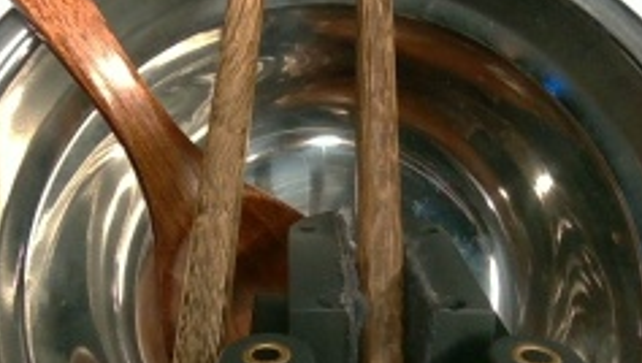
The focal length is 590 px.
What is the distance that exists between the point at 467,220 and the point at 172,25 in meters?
0.074

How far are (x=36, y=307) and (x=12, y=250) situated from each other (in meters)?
0.012

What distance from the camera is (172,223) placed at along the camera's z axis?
88 mm

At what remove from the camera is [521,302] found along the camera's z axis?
4.75 inches

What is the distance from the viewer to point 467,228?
0.130 metres

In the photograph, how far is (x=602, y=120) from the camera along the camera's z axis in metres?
0.114

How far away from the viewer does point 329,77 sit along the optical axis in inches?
4.99

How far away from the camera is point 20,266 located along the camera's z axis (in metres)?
0.092

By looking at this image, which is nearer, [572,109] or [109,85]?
[109,85]

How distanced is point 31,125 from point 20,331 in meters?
0.034

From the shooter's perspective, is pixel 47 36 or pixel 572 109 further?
pixel 572 109

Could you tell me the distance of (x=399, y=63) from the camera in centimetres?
12.2

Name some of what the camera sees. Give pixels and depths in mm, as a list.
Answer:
- spoon [93,60]: 88 mm

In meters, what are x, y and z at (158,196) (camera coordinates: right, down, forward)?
(-0.024, 0.002, 0.087)

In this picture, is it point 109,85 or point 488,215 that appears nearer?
point 109,85

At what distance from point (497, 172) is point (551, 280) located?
1.08 inches

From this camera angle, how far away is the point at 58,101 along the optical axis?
3.98 inches

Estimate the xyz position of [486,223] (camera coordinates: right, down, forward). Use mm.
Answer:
(36, 9, 128)
